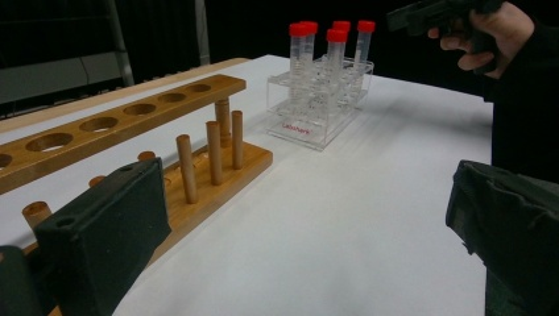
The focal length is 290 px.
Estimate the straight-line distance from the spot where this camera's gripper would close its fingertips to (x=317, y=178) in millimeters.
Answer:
181

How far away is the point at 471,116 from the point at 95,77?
1843 mm

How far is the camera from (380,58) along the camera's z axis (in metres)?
0.992

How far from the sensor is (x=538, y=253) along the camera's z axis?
0.061 meters

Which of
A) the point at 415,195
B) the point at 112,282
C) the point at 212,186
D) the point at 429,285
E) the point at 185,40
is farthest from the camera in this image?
the point at 185,40

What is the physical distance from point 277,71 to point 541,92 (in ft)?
1.405

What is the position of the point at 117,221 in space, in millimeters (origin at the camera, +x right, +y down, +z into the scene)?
(-36, 14, 64)

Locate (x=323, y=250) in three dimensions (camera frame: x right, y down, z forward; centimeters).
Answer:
(3.3, 6.9, 21.2)

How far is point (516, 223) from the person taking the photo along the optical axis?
0.065 metres

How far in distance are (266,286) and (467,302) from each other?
0.421 feet

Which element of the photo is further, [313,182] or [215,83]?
[313,182]

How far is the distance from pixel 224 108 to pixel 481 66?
1.075ft

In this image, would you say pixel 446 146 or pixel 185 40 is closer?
pixel 446 146

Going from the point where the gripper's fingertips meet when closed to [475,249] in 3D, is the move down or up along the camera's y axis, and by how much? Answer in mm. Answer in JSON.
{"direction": "down", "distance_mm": 18}

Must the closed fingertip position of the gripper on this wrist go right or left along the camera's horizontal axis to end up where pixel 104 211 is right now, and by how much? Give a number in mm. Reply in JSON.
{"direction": "left", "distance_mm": 46}

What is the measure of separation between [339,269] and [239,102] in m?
0.326

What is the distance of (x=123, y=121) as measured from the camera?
189mm

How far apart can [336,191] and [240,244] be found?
4.23 inches

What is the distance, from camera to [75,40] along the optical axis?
1.739 meters

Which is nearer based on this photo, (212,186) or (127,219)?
(127,219)

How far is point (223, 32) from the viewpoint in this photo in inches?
58.36

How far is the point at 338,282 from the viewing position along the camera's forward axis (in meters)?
0.190

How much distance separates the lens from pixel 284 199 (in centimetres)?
26.2

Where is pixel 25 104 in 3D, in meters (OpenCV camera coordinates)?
(-1.532, -0.326, 1.714)

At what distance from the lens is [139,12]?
207.3 cm

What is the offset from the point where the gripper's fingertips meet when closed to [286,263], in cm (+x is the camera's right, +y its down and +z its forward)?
(-0.5, 6.7, 8.8)

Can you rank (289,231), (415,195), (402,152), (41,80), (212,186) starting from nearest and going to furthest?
(289,231) < (212,186) < (415,195) < (402,152) < (41,80)
